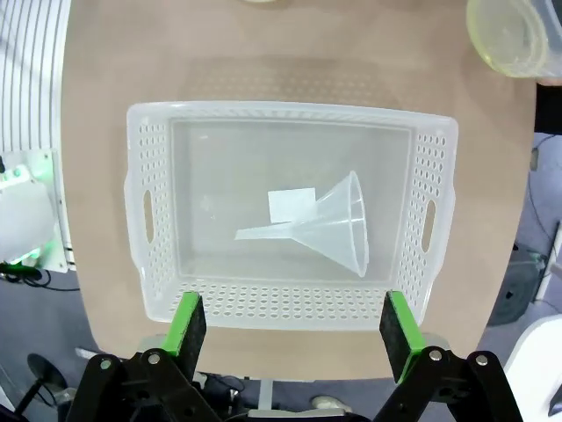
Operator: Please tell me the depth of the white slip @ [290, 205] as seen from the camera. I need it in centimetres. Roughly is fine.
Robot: 34 cm.
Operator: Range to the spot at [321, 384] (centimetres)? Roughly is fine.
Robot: 141 cm.
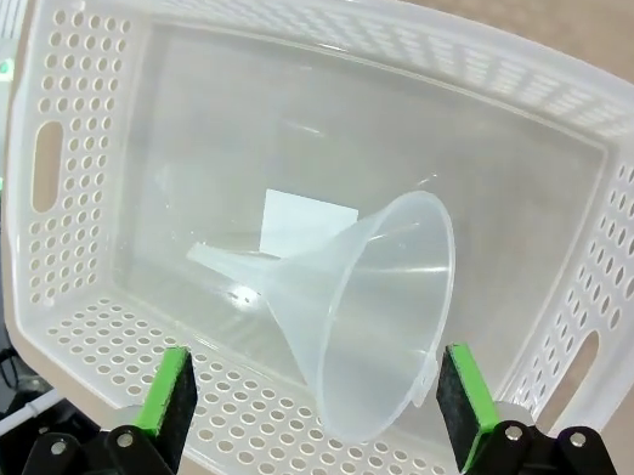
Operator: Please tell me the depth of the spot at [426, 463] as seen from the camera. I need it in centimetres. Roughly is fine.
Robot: 23 cm.
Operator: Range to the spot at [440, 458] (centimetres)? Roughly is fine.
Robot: 23 cm.
